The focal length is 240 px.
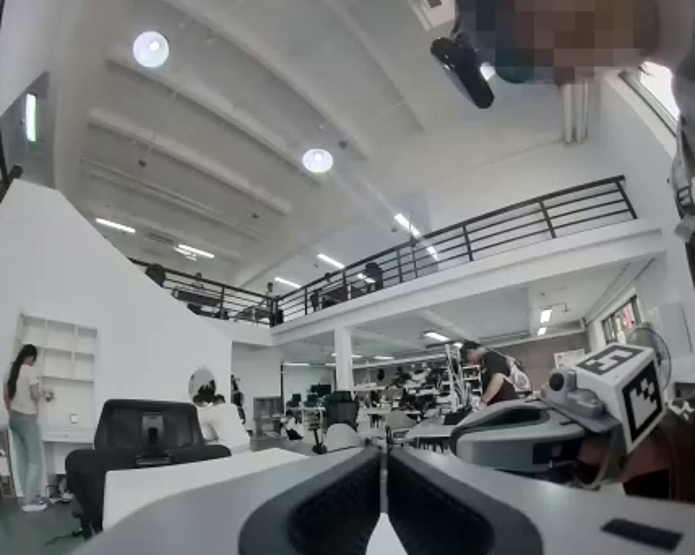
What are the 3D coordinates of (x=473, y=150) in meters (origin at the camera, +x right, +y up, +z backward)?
(2.170, 2.399, -3.994)

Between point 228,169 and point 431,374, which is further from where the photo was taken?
point 228,169

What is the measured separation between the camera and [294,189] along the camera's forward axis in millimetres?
5326

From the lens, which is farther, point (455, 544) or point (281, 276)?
point (281, 276)

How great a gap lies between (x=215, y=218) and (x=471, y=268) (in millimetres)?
5595

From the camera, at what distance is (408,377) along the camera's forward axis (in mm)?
3629

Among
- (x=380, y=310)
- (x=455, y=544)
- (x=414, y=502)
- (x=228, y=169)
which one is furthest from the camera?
(x=228, y=169)

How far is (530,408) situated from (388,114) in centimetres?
488.2

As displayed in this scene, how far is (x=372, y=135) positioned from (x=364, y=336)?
3937 millimetres

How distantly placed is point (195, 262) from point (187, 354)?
4.254 metres

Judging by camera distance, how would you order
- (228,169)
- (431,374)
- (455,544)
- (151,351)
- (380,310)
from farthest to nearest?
(228,169), (380,310), (431,374), (151,351), (455,544)

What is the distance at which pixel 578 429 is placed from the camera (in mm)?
115

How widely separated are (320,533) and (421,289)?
3.870 meters

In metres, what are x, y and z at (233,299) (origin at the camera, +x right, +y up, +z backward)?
(-2.636, -0.434, -5.469)

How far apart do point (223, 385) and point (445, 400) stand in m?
3.469

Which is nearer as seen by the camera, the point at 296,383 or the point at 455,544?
the point at 455,544

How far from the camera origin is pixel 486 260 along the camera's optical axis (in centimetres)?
319.1

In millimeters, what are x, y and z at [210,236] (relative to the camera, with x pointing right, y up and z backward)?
(-3576, 1174, -6215)

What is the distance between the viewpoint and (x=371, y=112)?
157.93 inches

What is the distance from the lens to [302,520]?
0.050 metres

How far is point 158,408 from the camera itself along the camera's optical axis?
1.803 ft

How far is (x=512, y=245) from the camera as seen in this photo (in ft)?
10.606

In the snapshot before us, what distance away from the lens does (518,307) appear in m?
3.899
